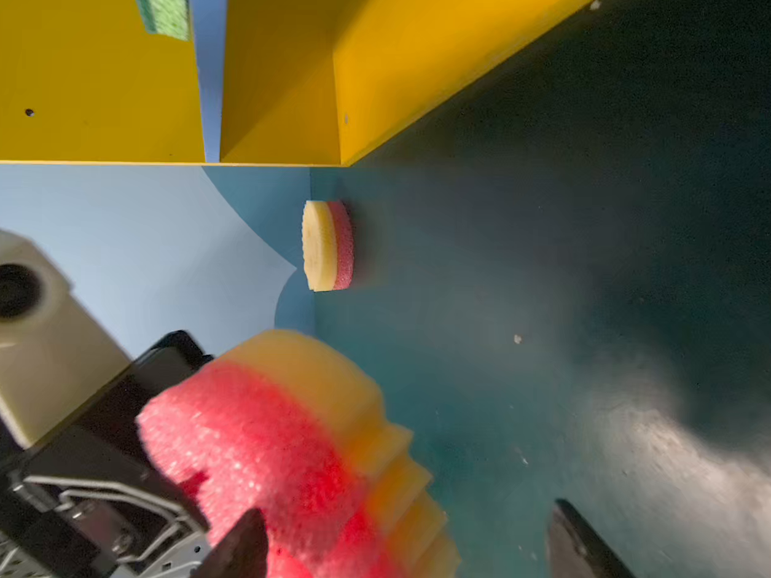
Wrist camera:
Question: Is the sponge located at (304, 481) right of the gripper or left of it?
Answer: left

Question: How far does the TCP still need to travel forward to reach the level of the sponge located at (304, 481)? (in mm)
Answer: 10

